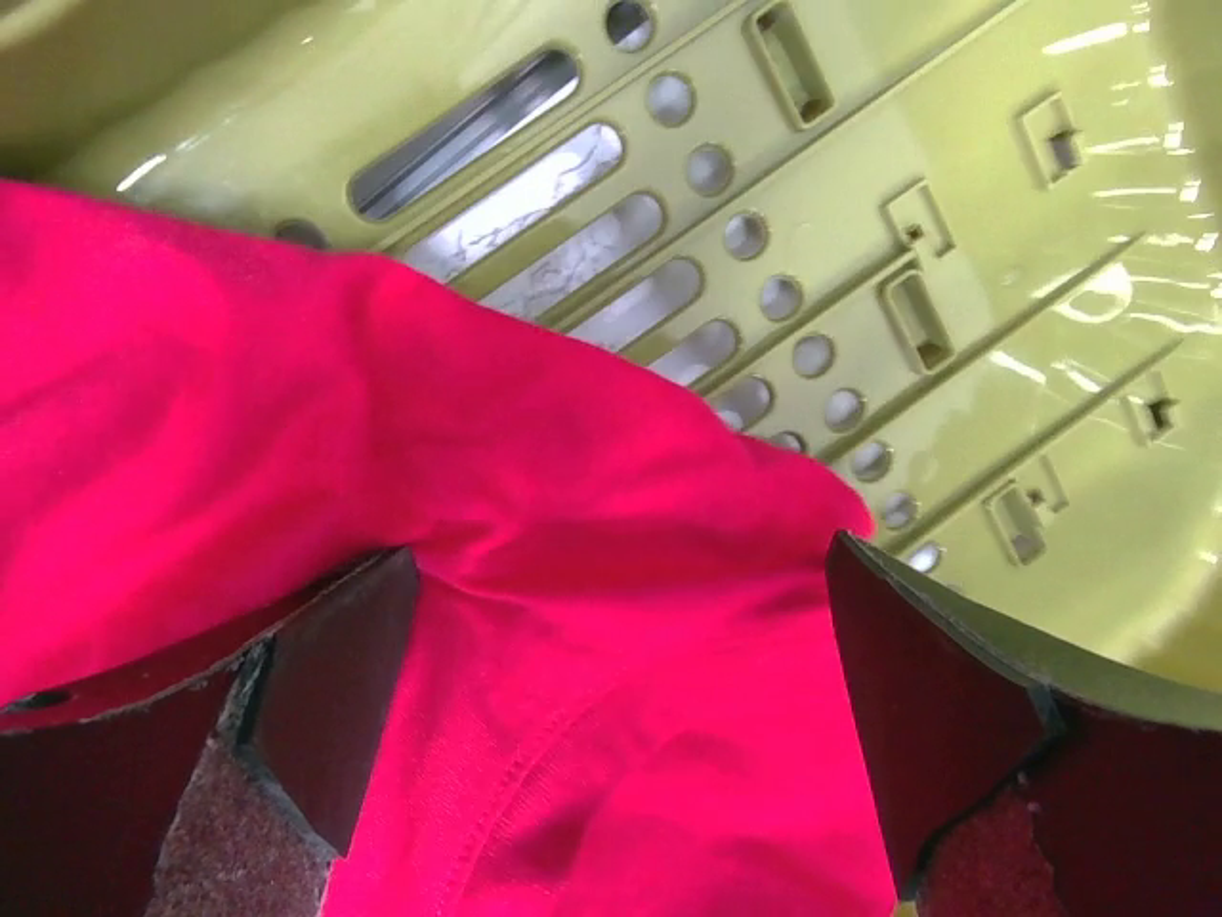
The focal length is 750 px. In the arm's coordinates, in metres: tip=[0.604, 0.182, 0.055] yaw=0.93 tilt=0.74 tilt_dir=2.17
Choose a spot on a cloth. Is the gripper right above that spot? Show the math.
Cloth: at (235, 415)
Spot straight below the gripper: (613, 554)
Error right in the image: about -0.064 m
Error up in the image: about 0.032 m
Image right, in the arm's axes = (cos(yaw), sin(yaw)) = (cos(0.93), sin(0.93)) = (0.598, 0.802)
Image up, in the arm's axes = (-sin(yaw), cos(yaw)) = (-0.802, 0.598)
Move = error right * image right + error up * image up = -0.064 * (0.598, 0.802) + 0.032 * (-0.802, 0.598) = (-0.064, -0.032) m
New position = tip + move = (0.604, 0.182) + (-0.064, -0.032) = (0.540, 0.150) m
Length of the move = sqrt((-0.064)^2 + (-0.032)^2) = 0.072 m
Lined up (within 0.02 m)? 0.072 >= 0.02, so no
